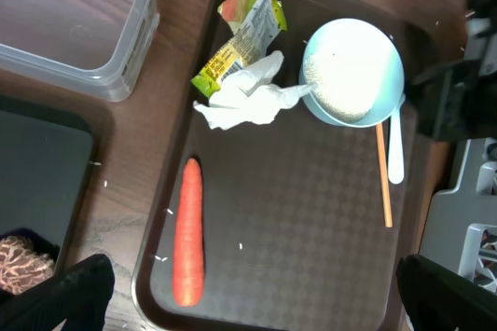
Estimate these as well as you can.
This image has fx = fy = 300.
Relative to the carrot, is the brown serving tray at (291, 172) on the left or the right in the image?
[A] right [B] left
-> A
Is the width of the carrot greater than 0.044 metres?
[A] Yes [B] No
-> B
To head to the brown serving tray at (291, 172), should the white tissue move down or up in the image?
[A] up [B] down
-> B
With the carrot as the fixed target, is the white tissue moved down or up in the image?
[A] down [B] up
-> A
